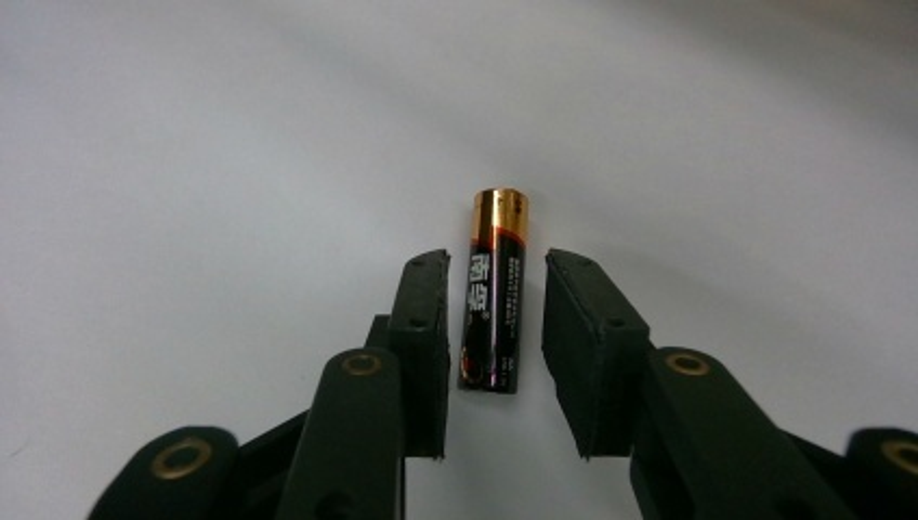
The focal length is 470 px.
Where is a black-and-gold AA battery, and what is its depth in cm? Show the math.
Pixel: (492, 304)
Endpoints: (487, 390), (500, 189)
Apparent span = sqrt((500 - 487)^2 + (390 - 189)^2) = 201 px
True span: about 4.8 cm
Depth = focal length * true span / apparent span = 470 * 4.8 / 201 = 11.2 cm
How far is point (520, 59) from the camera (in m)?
0.139
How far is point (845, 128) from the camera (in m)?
0.128
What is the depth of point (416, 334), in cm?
7.3
